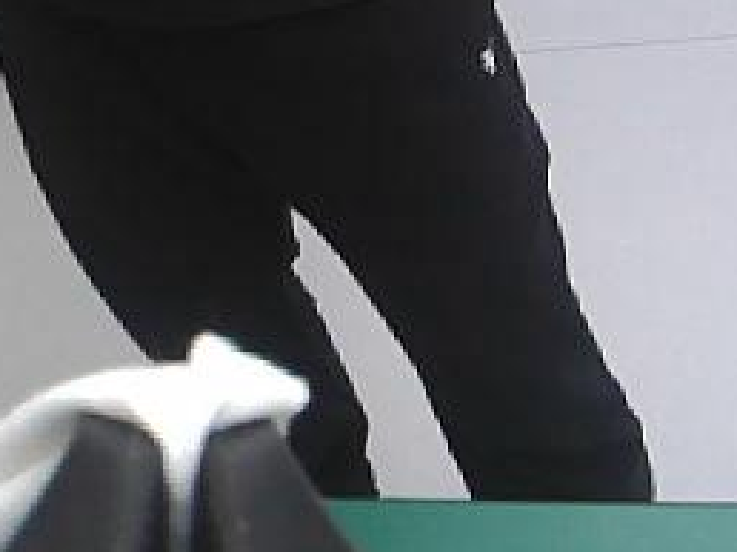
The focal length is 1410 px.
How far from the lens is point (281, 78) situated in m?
0.892

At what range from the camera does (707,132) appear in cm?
190.7

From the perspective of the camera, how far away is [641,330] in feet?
5.436

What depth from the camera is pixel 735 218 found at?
1.780 metres

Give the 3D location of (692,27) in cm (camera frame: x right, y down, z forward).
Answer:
(45.9, -35.8, 208.9)

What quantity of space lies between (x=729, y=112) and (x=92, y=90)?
3.882ft

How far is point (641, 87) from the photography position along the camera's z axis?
6.552 ft

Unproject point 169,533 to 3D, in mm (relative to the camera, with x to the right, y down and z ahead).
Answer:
(-14, 18, 102)

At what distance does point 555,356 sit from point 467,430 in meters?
0.092

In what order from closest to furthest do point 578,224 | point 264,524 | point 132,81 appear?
point 264,524 → point 132,81 → point 578,224

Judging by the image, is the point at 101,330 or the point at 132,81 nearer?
the point at 132,81

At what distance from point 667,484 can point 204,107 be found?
0.766 metres

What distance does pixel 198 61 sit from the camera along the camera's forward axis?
0.902m

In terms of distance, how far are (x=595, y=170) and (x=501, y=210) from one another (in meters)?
0.932

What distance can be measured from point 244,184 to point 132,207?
8.3 centimetres

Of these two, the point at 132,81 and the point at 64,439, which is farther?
the point at 132,81

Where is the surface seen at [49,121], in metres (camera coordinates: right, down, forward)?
(-0.225, -0.108, 0.982)

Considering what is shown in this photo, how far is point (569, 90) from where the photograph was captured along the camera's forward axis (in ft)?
6.598

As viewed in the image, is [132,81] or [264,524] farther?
[132,81]

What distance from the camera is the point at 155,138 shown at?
38.23 inches

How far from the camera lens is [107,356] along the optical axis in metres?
1.787

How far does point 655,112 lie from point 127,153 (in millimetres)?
1123

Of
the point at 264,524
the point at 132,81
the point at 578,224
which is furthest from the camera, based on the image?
the point at 578,224
